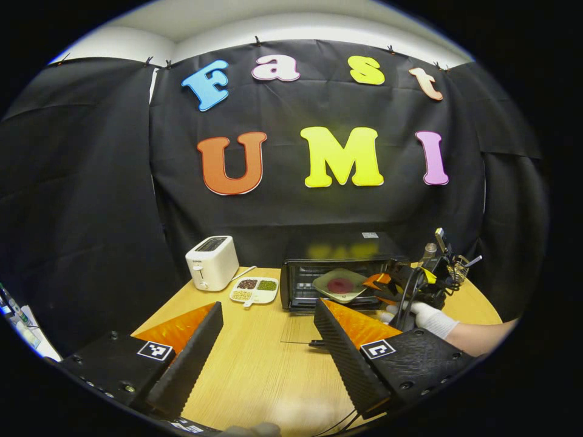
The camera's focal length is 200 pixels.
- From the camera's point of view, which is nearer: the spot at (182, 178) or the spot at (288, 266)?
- The spot at (288, 266).
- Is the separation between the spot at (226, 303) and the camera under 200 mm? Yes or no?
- No.
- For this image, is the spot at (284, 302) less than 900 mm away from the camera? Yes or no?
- Yes.
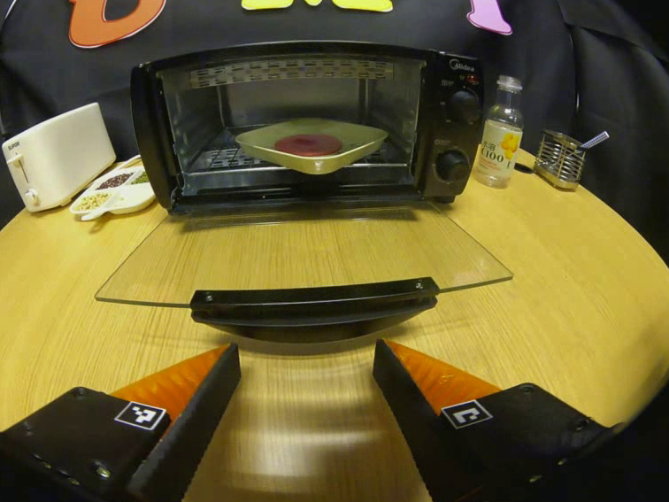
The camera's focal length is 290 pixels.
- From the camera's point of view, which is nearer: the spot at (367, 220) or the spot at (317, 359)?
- The spot at (317, 359).
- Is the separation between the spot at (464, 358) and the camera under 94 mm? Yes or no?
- No.
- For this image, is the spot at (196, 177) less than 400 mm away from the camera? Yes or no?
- Yes.
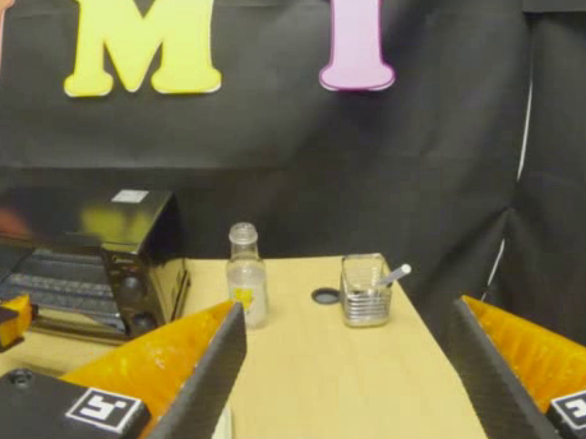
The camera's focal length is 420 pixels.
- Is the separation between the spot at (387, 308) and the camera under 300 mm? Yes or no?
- No.
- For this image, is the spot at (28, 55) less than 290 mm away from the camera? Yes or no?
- No.
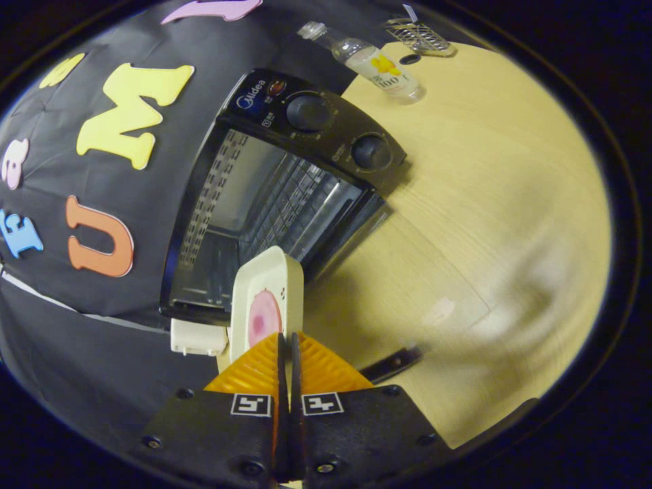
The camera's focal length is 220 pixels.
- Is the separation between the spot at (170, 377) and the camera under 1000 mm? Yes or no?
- Yes.
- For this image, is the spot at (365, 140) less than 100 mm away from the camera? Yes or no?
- No.
